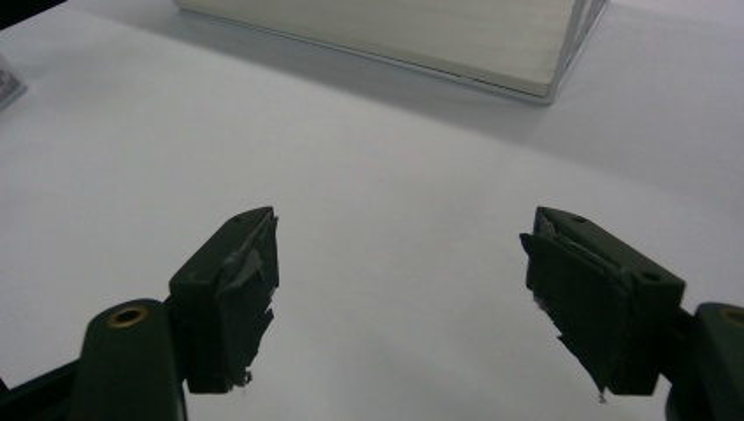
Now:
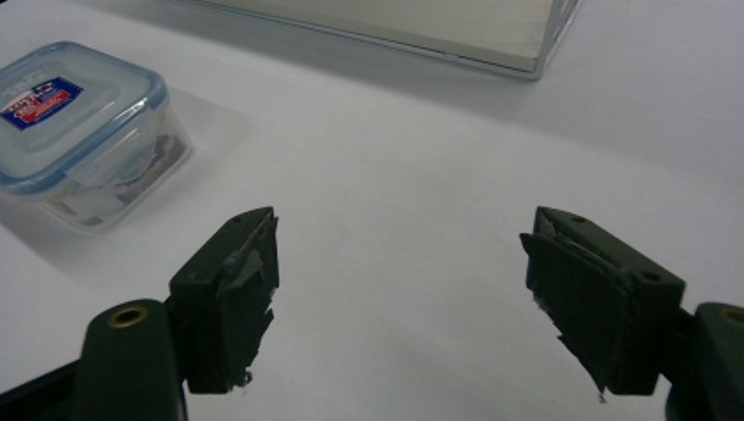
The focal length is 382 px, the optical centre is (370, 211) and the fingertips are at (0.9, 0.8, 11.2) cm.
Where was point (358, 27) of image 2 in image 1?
[378, 49]
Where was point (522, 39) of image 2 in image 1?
[535, 65]
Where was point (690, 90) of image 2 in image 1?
[697, 119]
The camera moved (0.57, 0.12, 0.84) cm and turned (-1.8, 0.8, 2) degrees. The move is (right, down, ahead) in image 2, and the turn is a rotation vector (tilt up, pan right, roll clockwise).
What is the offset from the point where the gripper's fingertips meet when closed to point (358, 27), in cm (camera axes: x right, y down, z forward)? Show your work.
In image 1: (378, 49)
Lens distortion: small
Corrected for the turn = (378, 49) rotated by (1.8, -0.8, -2) degrees = (367, 35)
Disparity in x = 367 - 358 = 9 px, too small to triangulate
Estimated depth ~ 27.4 cm
Right of the camera = (x - centre x) * depth / focal length = (358 - 370) * 27.4 / 382 = -0.9 cm
Down from the camera = (y - centre y) * depth / focal length = (27 - 211) * 27.4 / 382 = -13.2 cm
From the fingertips = (right, down, depth) - fingertips = (-0.9, -13.2, 27.4) - (0.9, 0.8, 11.2) = (-1.8, -14.0, 16.2) cm
Would closing now pinch that exact spot? no
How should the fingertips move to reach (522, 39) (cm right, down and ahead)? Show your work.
In image 1: (535, 65)
Lens distortion: small
Corrected for the turn = (535, 65) rotated by (1.8, -0.8, -2) degrees = (525, 46)
Disparity in y = 46 - 39 = 7 px, too small to triangulate
Estimated depth ~ 23.7 cm
Right of the camera = (x - centre x) * depth / focal length = (522 - 370) * 23.7 / 382 = 9.4 cm
Down from the camera = (y - centre y) * depth / focal length = (39 - 211) * 23.7 / 382 = -10.7 cm
From the fingertips = (right, down, depth) - fingertips = (9.4, -10.7, 23.7) - (0.9, 0.8, 11.2) = (8.5, -11.5, 12.5) cm
Would closing now pinch that exact spot? no
